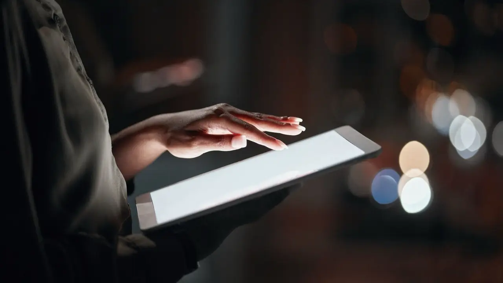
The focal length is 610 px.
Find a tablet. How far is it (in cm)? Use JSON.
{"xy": [252, 178], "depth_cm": 58.0}
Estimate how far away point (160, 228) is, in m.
0.546
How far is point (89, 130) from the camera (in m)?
0.484
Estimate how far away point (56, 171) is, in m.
0.456
